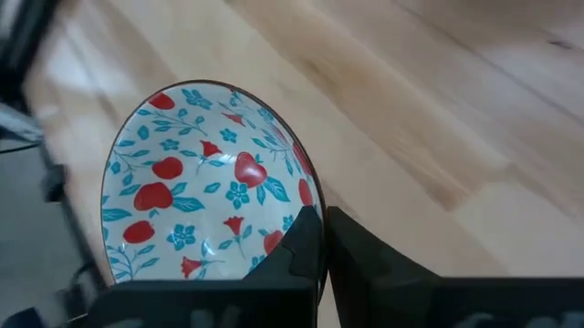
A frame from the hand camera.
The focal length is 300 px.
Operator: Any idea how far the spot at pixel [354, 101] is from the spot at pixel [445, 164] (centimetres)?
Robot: Straight-line distance, the spot at pixel [354, 101] to the spot at pixel [445, 164]: 7.2 centimetres.
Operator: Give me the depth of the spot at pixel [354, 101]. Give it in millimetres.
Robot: From the viewpoint of this photo, the spot at pixel [354, 101] is 207 millimetres away.
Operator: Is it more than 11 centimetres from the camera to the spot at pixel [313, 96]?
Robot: yes
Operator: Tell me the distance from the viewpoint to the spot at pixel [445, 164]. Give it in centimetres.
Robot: Relative to the camera, the spot at pixel [445, 164] sits at a depth of 17.7 centimetres.
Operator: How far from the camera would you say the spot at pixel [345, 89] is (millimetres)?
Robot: Measured from the camera, the spot at pixel [345, 89] is 211 millimetres away.
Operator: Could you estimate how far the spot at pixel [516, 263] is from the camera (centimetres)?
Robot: The depth of the spot at pixel [516, 263] is 15.8 centimetres.
